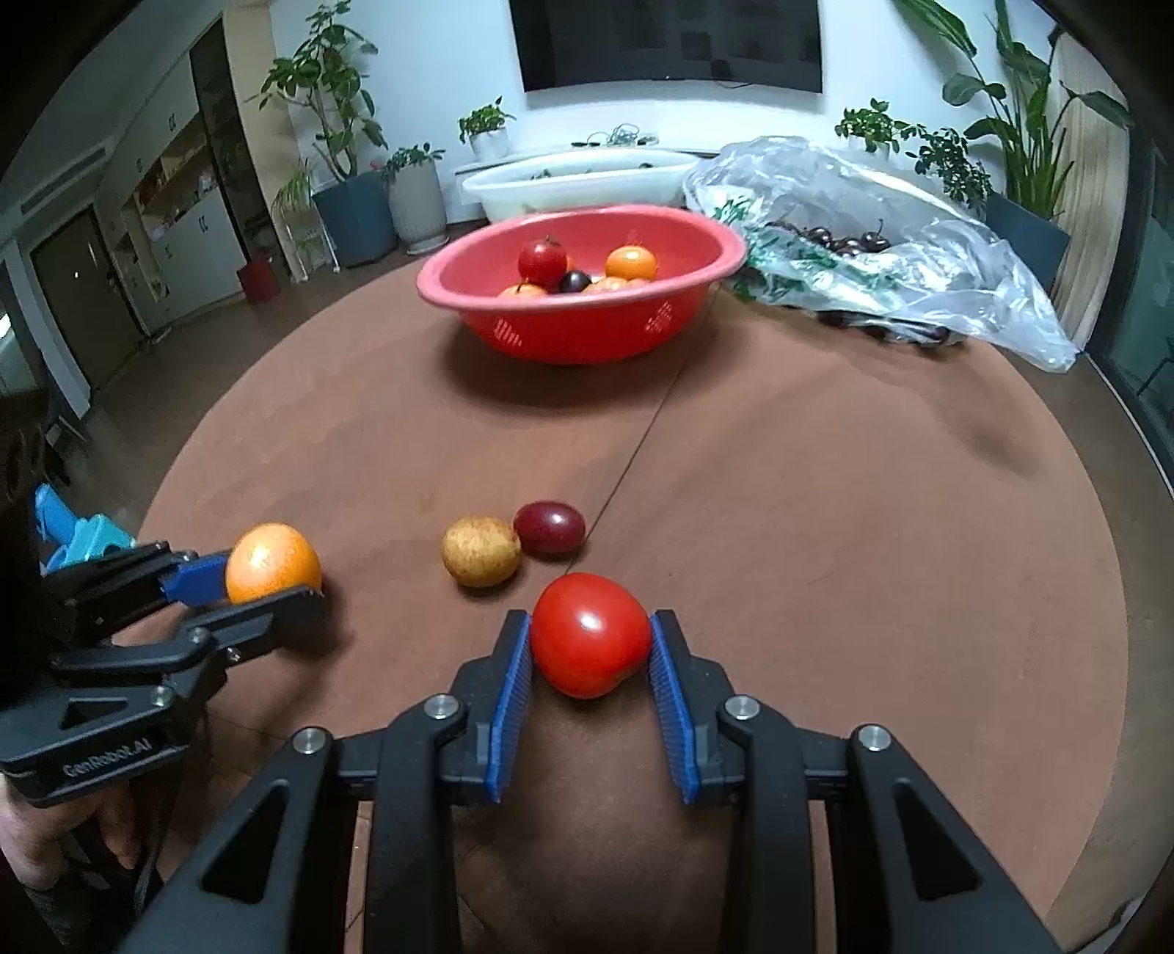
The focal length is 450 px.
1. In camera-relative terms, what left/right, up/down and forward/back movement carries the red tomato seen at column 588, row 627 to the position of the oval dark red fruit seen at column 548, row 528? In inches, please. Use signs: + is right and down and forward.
[-0.5, -0.9, 2.0]
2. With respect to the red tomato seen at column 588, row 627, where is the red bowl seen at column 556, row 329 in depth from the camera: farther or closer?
farther
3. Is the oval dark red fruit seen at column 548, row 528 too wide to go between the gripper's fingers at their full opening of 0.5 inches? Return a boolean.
true
